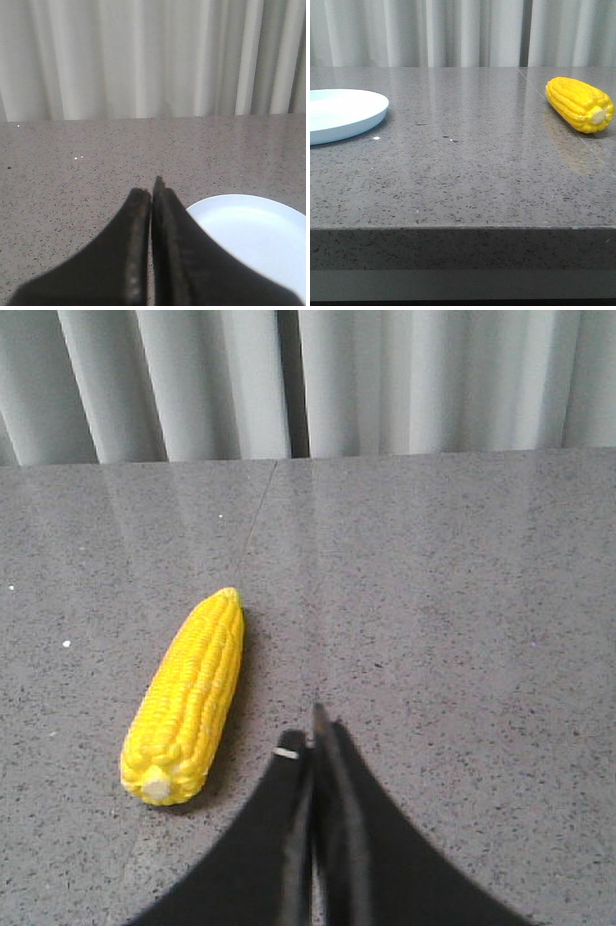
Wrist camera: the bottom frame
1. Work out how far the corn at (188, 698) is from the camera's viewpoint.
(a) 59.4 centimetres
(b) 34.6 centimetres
(b) 34.6 centimetres
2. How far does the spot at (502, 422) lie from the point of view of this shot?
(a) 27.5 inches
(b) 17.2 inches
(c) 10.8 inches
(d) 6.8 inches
(a) 27.5 inches
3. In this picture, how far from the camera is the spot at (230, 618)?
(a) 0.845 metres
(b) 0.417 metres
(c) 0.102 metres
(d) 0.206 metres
(b) 0.417 metres
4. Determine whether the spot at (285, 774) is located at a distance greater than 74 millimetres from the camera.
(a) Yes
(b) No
(a) Yes
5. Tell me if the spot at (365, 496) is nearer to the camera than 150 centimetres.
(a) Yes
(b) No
(a) Yes
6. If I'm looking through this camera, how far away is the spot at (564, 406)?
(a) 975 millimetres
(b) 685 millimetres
(b) 685 millimetres
